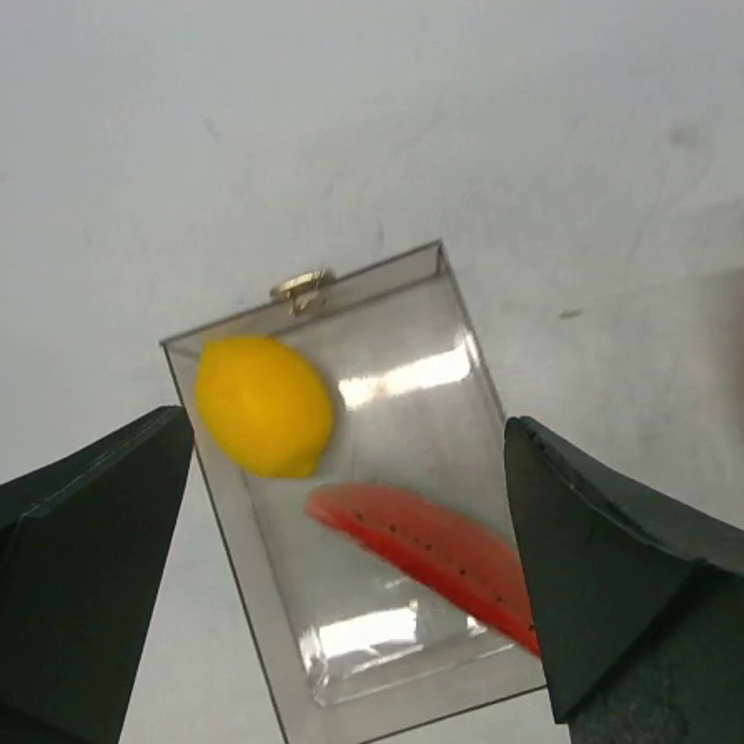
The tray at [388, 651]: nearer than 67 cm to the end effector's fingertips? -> Yep.
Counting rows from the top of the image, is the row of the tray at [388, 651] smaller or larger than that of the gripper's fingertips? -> Larger.
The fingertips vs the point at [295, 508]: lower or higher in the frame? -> Higher.
